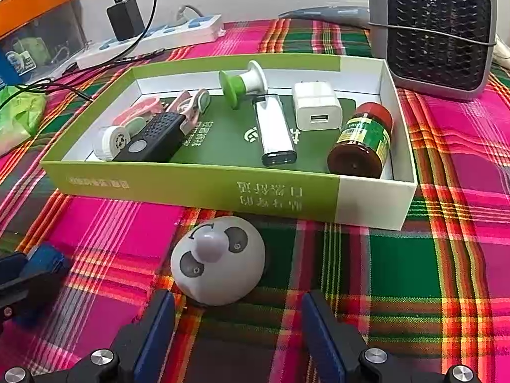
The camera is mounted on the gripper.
Subtracting the camera distance of the white charger from that of the white round gadget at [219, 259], is the result negative or positive?
1: positive 2: negative
2
With two side-by-side cameras at this spot, which would have the bigger pixel offset between views: the white charger or the white round gadget?
1: the white round gadget 2: the white charger
1
If the gripper ignored the item closer to the image's bottom edge, which of the white charger or the white round gadget would it pick?
1: the white round gadget 2: the white charger
2
If a robot that mixes up left and right were told to grab the one on the left in this view, which of the white round gadget or the white charger would it grab?
1: the white charger 2: the white round gadget
1
Starting a slow upward pan at the bottom of the picture, which would a viewer see before the other: the white charger or the white round gadget?
1: the white charger 2: the white round gadget
2
If I put my fingers on the right side of the white charger, from the camera's view, are they between the white charger and the white round gadget?
1: yes 2: no
2
